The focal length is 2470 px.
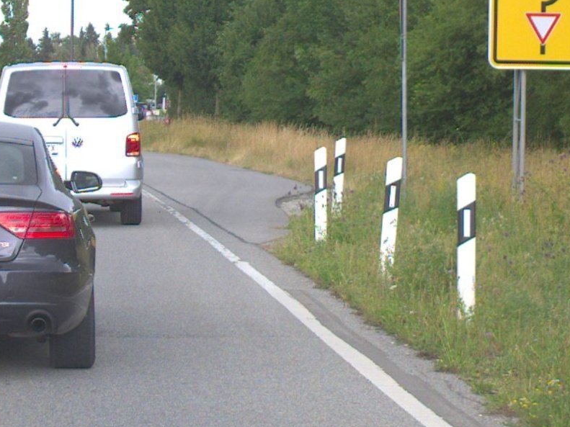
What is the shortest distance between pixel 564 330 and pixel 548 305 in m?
1.63

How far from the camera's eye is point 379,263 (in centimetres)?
2092

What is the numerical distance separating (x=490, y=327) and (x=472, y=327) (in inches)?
12.0

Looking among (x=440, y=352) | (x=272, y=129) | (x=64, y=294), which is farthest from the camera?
(x=272, y=129)

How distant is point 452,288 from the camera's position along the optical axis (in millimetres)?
17940

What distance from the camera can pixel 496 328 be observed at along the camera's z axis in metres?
15.6

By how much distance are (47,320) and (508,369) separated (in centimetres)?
294

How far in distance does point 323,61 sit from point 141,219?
46268 millimetres

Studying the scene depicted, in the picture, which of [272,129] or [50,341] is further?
[272,129]

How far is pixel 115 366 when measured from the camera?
13.7 metres

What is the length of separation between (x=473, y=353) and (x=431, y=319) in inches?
79.1

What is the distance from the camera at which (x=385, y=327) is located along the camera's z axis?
16.9 meters

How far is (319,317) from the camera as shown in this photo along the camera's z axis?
57.4ft

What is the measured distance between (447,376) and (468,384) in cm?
42

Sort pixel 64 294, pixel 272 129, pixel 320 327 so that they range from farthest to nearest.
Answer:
pixel 272 129 > pixel 320 327 > pixel 64 294

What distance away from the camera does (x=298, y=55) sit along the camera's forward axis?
252 feet

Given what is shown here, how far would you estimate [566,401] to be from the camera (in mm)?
11076

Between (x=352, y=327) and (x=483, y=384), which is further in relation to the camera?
(x=352, y=327)

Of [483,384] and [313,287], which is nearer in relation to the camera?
[483,384]

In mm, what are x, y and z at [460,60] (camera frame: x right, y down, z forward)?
(4365, -3764, 61484)

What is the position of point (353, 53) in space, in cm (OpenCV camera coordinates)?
(200, -466, 7262)

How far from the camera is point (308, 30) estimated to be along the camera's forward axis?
7776cm

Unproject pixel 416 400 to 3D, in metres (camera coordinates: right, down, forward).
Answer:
(0.66, 0.94, 12.63)
